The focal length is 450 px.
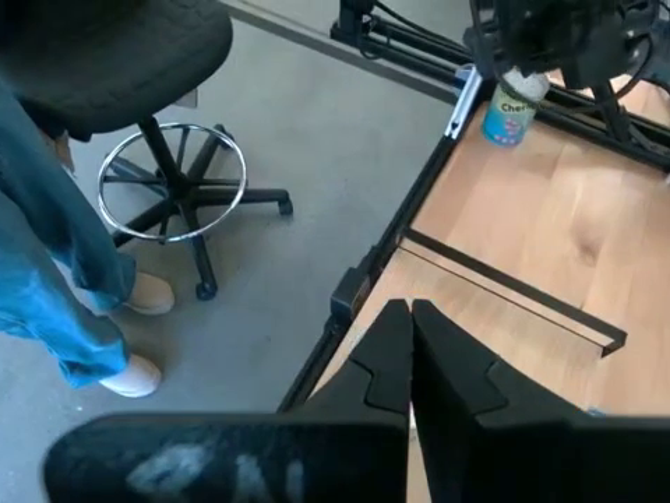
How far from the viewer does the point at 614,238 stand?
59.6 cm

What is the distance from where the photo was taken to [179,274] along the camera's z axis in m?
1.404

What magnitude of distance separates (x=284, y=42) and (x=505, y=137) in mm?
1539

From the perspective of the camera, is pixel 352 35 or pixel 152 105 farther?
pixel 152 105

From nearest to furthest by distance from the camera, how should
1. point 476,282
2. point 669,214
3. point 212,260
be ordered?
point 476,282, point 669,214, point 212,260

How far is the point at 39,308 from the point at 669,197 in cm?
102.3

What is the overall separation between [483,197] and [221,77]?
1.496m

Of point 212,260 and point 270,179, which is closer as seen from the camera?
point 212,260

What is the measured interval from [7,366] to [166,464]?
1540 millimetres

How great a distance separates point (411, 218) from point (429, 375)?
0.541 meters

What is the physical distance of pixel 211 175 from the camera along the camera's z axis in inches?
60.68

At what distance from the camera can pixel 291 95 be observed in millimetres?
1780

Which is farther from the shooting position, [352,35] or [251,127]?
[251,127]

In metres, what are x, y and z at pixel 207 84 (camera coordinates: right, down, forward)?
(-0.499, -0.656, 1.799)

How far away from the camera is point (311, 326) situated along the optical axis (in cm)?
132.5

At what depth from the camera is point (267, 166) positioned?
1604 mm

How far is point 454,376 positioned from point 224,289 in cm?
136.0

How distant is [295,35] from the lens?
1958 mm

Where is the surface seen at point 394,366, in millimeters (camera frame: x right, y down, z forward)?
(9, 18, 71)

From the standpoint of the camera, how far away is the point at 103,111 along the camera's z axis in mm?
841

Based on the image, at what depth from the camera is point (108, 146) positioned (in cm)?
157.8

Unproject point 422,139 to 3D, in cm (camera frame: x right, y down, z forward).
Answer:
(32.8, -41.9, 167.2)

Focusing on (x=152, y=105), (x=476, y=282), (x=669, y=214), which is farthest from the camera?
(x=152, y=105)
